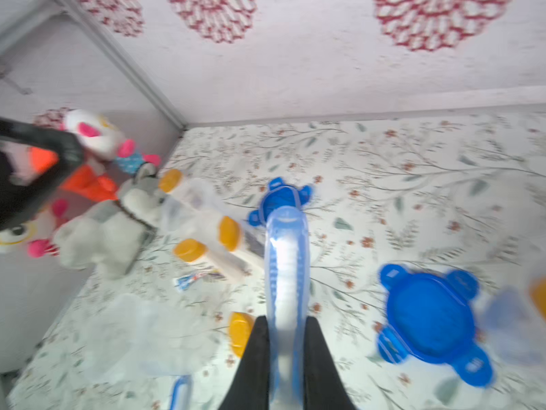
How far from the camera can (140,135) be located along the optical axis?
28.74 inches

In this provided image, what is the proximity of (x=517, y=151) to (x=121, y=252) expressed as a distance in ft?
2.329

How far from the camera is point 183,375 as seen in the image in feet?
1.129

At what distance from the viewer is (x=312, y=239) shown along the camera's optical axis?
36.4 centimetres

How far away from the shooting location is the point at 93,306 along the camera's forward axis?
0.531m

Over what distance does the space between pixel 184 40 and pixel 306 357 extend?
2.082 feet

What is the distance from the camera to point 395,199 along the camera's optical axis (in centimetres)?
33.3

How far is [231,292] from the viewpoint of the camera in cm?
38.6

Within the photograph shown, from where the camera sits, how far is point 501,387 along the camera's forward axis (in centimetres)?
20.3

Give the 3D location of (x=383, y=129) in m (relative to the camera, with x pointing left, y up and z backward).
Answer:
(-0.202, 0.129, -0.405)

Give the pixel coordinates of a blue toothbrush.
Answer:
(286, 262)

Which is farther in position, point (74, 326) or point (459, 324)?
point (74, 326)

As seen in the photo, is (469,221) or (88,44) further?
(88,44)

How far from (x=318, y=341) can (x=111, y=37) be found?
0.824 m

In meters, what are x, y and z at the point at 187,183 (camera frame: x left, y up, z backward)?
(0.126, 0.030, -0.348)

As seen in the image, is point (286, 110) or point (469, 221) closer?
point (469, 221)

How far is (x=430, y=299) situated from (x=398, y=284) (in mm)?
36

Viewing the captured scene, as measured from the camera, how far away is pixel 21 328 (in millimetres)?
589
